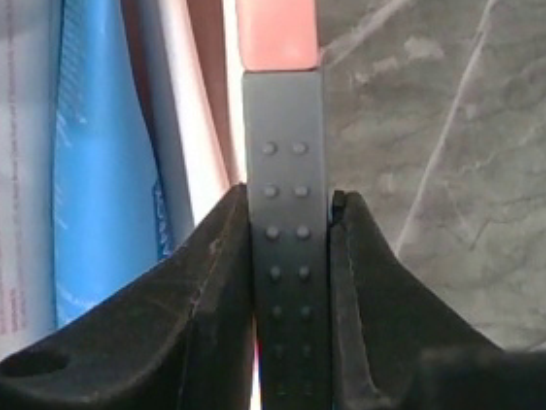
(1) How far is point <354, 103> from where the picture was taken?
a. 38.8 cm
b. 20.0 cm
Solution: b.
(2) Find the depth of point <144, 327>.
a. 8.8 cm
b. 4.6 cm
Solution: a.
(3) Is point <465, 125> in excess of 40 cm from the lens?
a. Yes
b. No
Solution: b.
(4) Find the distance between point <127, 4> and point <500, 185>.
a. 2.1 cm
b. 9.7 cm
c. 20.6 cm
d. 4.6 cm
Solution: b.
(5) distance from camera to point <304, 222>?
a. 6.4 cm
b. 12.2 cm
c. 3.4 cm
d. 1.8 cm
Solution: b.
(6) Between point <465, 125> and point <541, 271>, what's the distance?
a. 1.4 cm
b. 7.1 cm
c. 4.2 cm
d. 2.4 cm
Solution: c.
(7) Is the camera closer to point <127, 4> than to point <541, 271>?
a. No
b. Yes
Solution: b.
